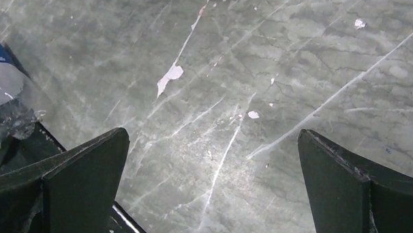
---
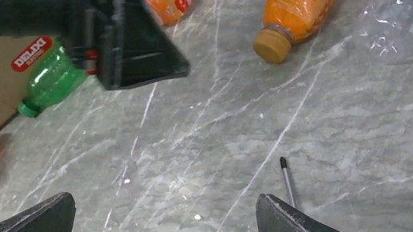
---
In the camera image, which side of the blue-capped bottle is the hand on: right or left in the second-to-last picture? right
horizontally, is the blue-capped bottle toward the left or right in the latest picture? right
